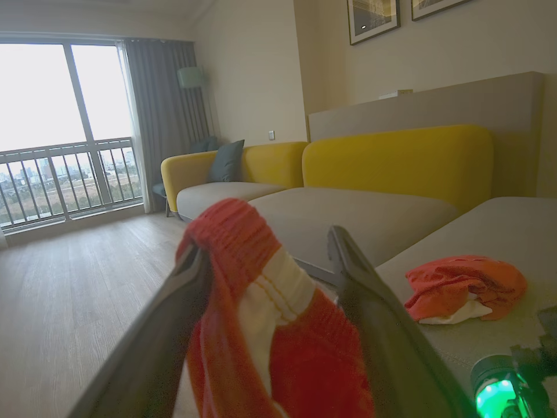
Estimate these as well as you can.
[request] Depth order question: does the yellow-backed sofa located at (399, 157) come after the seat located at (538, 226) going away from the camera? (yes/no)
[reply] Yes
